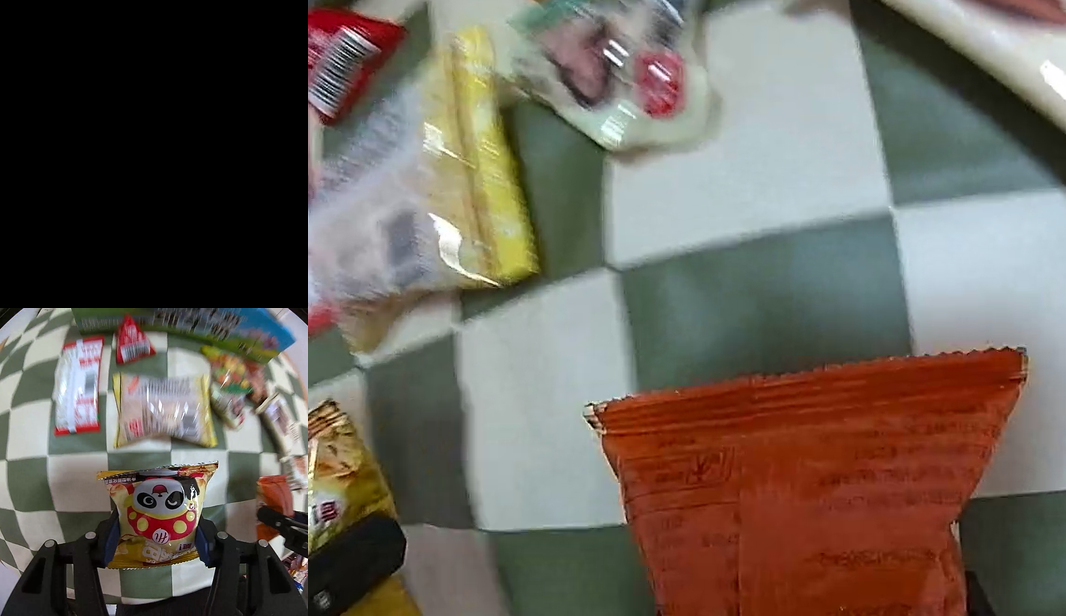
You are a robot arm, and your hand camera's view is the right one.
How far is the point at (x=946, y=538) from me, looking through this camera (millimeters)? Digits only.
77

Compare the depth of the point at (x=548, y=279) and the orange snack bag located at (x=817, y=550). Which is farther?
point at (x=548, y=279)

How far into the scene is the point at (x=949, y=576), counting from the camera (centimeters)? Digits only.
7.6

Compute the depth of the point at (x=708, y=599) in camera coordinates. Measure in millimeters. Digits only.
86

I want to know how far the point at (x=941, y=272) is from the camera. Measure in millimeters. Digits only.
136

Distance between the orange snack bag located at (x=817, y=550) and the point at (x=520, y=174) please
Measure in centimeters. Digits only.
16.7

